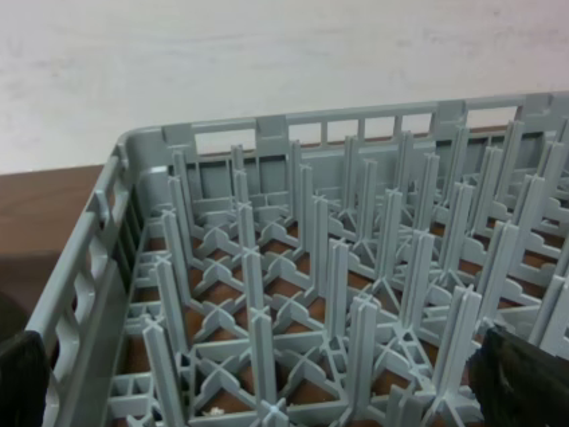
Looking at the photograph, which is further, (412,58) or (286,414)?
(412,58)

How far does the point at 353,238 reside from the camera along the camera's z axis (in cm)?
39.9

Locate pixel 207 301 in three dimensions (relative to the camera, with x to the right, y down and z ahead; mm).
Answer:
(-59, 66, 327)

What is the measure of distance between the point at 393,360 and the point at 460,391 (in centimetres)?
4.0

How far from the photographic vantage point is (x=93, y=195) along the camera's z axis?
0.30 meters

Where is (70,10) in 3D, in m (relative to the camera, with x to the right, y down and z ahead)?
(-0.249, -0.237, 0.484)

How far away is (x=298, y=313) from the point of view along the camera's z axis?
31.5cm

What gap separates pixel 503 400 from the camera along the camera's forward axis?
0.284 feet

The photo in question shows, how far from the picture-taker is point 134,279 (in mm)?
349

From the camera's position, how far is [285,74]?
56.1 centimetres

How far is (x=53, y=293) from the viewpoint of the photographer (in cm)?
21.3

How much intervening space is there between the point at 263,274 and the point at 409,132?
22.1cm

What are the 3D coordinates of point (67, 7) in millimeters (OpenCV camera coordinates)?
(-251, -239, 482)

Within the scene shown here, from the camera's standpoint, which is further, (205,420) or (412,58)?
(412,58)

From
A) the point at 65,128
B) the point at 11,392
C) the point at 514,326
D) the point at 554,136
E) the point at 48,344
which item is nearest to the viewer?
the point at 11,392

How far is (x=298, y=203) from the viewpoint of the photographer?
433 millimetres

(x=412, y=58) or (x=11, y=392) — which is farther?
(x=412, y=58)

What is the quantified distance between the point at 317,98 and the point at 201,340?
1.265 ft

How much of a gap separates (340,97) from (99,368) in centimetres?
45.6

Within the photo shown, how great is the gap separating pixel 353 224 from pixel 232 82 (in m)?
0.26

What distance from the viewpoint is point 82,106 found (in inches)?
21.27

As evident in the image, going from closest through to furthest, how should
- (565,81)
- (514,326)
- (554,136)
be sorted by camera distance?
(514,326) → (554,136) → (565,81)

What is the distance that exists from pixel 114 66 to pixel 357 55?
12.09 inches
